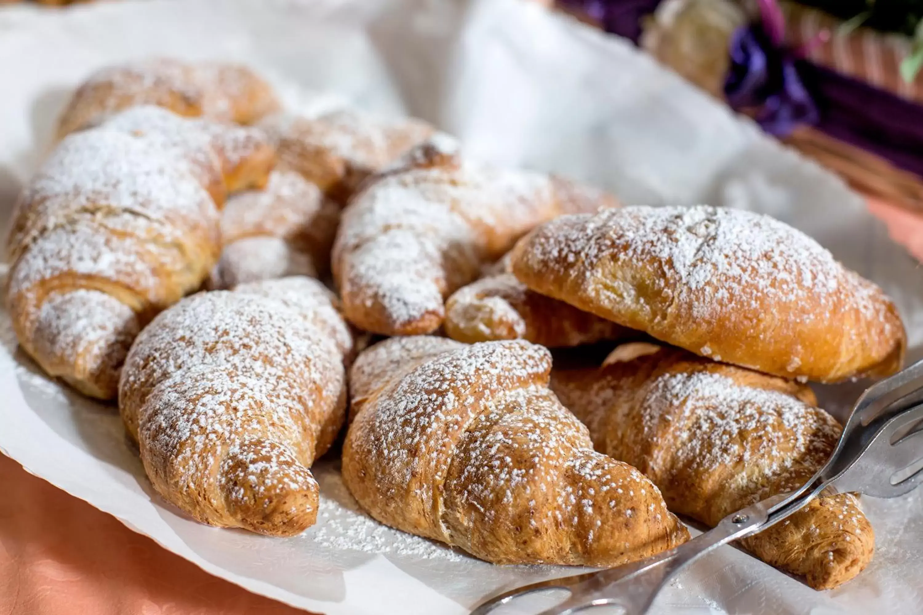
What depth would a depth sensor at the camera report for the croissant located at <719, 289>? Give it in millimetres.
roughly 390 mm
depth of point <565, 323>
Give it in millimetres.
roughly 435 mm
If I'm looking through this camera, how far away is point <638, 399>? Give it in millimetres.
roughly 403 mm
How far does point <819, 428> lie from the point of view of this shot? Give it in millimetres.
roughly 387 mm
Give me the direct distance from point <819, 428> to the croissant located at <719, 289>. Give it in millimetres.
roughly 53 mm
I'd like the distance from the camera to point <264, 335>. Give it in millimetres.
roughly 404 mm
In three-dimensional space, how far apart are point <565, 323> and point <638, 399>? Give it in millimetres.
roughly 45 mm
